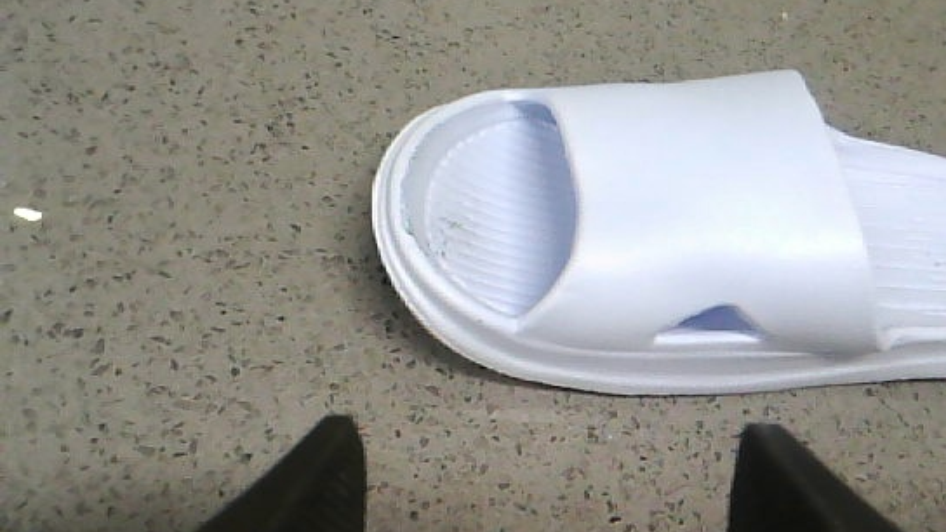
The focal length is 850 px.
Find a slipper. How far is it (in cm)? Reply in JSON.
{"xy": [628, 237], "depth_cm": 21.5}
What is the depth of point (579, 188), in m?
0.220
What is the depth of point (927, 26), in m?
0.405
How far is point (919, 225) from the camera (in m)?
0.282
